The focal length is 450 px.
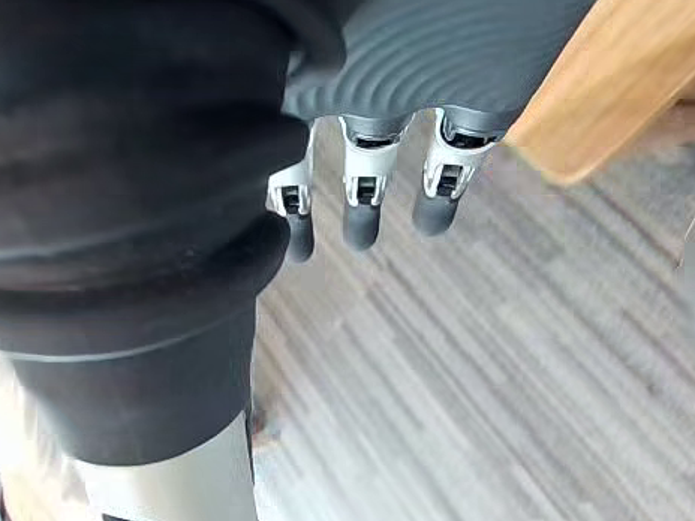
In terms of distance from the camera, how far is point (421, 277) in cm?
79.0

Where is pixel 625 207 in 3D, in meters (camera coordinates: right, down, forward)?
(0.324, -0.061, 0.565)

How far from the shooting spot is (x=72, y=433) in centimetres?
6.2

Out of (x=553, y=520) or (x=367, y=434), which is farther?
(x=367, y=434)

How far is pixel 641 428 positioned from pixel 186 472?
0.69 meters

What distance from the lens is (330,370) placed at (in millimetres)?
1024

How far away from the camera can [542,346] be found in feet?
2.19

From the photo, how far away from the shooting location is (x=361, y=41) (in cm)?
8.3

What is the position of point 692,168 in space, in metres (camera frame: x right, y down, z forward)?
(0.364, -0.096, 0.515)

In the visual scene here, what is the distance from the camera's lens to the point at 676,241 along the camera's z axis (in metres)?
0.54

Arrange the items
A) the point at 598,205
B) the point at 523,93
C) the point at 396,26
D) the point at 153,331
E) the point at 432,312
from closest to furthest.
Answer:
the point at 153,331, the point at 396,26, the point at 523,93, the point at 598,205, the point at 432,312

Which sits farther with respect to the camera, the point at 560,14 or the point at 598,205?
the point at 598,205

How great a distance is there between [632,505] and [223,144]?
0.78m

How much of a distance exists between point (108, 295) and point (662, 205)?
0.62 m

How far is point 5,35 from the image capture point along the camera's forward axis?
1.57 inches

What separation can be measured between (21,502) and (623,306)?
121.7 cm

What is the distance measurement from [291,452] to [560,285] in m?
0.90

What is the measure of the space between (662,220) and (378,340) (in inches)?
19.72

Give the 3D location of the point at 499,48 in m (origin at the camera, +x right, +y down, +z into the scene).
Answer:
(0.028, -0.040, 0.091)

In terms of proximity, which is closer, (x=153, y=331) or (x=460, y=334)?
(x=153, y=331)

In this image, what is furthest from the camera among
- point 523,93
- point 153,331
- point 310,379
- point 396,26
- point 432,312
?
point 310,379

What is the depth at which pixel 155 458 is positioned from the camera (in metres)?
0.06

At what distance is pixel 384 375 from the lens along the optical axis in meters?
0.91
